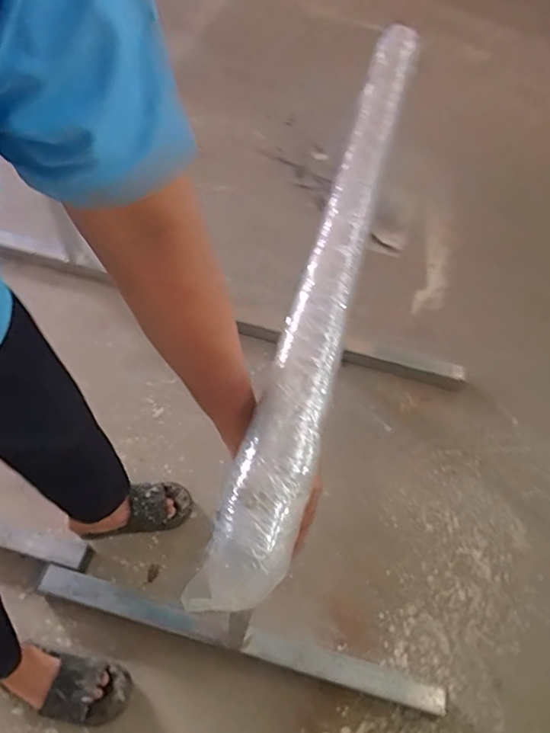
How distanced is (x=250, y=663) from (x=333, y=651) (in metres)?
0.160

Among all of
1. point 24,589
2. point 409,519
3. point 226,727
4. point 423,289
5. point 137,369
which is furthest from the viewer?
point 423,289

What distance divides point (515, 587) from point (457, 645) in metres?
0.175

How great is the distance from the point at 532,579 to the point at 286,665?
1.787ft

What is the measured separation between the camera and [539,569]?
1080mm

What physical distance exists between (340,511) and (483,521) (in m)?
0.315

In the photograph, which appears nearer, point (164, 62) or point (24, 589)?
point (164, 62)

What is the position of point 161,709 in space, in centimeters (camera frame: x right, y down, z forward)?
(-20.5, 61.8, 92.2)

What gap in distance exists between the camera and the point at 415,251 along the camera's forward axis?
5.178ft

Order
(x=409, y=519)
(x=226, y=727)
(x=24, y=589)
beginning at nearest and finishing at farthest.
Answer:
(x=226, y=727) < (x=24, y=589) < (x=409, y=519)

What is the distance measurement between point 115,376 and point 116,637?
0.592 meters

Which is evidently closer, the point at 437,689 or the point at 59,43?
the point at 59,43

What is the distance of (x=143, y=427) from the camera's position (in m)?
1.220

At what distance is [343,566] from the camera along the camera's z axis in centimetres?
107.3

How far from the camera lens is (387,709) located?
3.049ft

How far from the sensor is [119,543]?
42.41 inches

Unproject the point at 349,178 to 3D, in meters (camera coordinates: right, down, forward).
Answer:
(0.080, -0.203, 0.552)

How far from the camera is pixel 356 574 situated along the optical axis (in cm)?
106.6

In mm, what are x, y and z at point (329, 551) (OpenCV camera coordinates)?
(115, 389, 1080)

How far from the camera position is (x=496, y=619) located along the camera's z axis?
101.9 cm

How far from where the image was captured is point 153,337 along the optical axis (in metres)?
0.407

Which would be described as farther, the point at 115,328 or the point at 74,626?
the point at 115,328

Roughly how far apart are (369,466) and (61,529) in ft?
2.251
